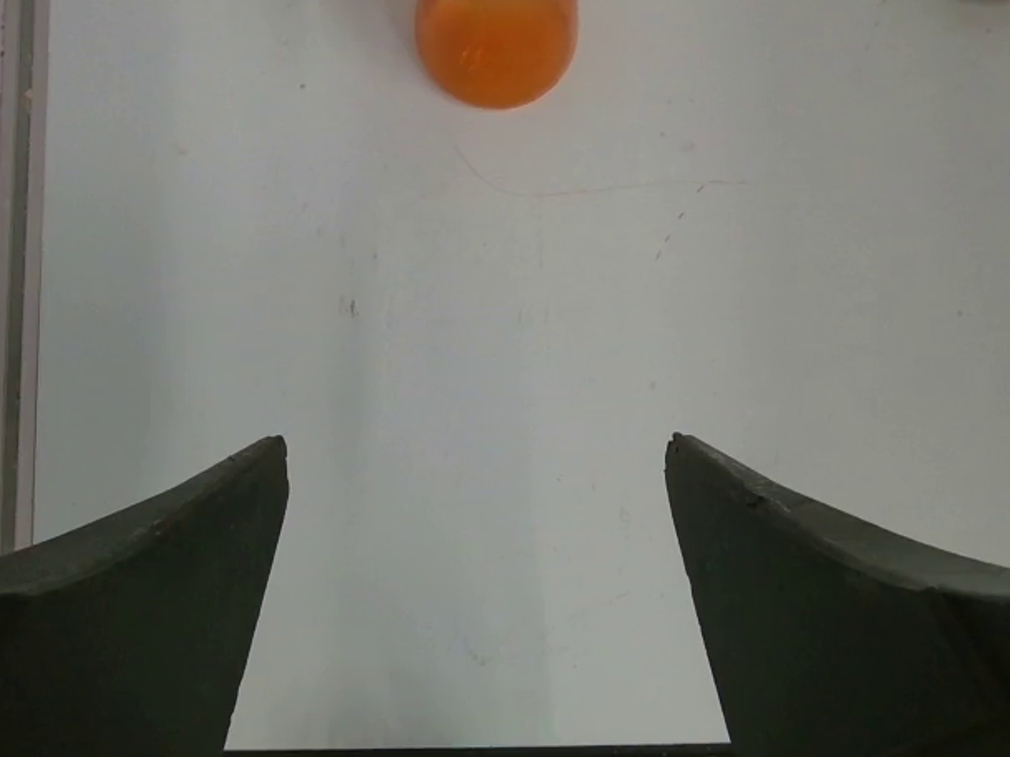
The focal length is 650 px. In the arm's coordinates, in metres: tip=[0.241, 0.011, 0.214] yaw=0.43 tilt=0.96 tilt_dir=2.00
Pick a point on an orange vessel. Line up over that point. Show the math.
Orange vessel: pixel (496, 30)
Going straight down, the gripper lands at: (481, 437)
Gap right in the picture ≈ 0.008 m
Gap up in the picture ≈ 0.195 m
Picture right, in the arm's axes = (cos(yaw), sin(yaw)) = (cos(0.43), sin(0.43)) = (0.909, 0.417)
Picture up, in the arm's axes = (-sin(yaw), cos(yaw)) = (-0.417, 0.909)
Move = gap right × picture right + gap up × picture up = 0.008 × (0.909, 0.417) + 0.195 × (-0.417, 0.909) = (-0.074, 0.181) m
Goal = tip + move = (0.241, 0.011) + (-0.074, 0.181) = (0.167, 0.192) m
Length of the move = √((-0.074)² + 0.181²) = 0.196 m
Lined up already (within 0.02 m)? 0.196 ≥ 0.02, so no
